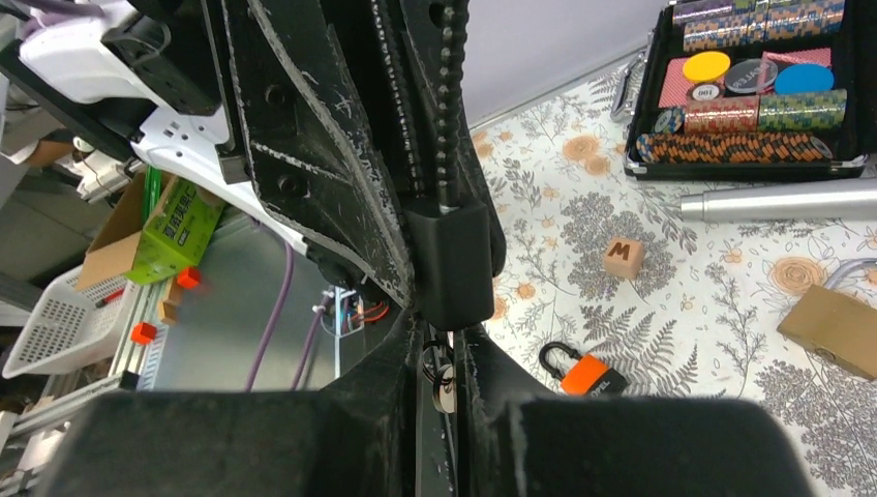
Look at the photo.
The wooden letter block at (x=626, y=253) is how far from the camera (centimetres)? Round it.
44cm
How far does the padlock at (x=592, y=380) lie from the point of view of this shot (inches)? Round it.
16in
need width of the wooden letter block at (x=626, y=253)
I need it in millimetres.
35mm
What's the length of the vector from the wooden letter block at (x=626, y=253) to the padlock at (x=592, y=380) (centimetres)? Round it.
13cm
